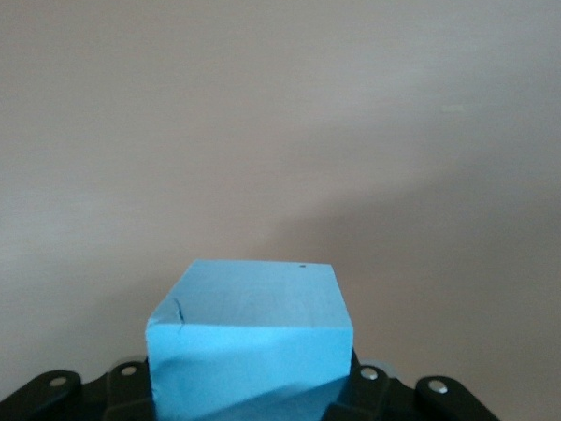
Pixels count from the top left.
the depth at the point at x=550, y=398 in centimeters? Estimated at 29.8 centimeters.
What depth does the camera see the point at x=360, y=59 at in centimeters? That's 26.4 centimeters.
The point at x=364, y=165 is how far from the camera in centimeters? Its depth is about 27.0 centimeters.
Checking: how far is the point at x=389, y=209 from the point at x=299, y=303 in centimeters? approx 17.9 centimeters
